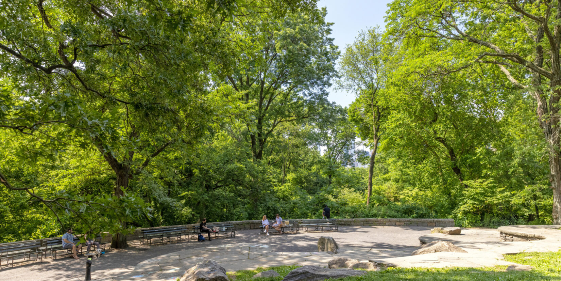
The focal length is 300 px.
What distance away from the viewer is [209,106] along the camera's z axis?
860cm

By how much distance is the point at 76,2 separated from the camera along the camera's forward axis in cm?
598

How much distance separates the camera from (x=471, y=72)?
18344 mm

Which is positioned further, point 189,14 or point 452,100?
point 452,100

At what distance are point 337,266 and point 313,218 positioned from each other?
1227 cm

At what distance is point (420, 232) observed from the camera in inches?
614

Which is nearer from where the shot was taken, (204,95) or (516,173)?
(204,95)

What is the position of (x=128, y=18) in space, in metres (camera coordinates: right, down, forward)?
(-2.78, -2.23, 5.52)

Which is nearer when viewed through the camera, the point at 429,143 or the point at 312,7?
the point at 312,7

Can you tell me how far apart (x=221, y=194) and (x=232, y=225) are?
1.95 metres

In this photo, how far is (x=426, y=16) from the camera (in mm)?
15000

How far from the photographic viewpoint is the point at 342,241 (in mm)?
12977

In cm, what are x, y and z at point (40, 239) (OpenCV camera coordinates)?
(-876, 363, 1101)

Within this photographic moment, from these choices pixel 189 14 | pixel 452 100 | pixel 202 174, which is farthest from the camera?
pixel 452 100

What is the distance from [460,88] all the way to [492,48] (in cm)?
521

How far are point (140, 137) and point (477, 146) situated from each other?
19848 millimetres

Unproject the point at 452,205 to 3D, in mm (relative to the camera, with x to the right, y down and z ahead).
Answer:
(11296, 4254, 19828)

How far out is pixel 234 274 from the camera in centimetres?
755

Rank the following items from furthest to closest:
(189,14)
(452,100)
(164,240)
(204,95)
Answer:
(452,100)
(164,240)
(204,95)
(189,14)

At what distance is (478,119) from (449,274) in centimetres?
1697

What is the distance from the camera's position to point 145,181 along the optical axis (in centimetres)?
1196

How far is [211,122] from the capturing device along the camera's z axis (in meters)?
9.42

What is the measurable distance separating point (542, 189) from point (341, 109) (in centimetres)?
1321
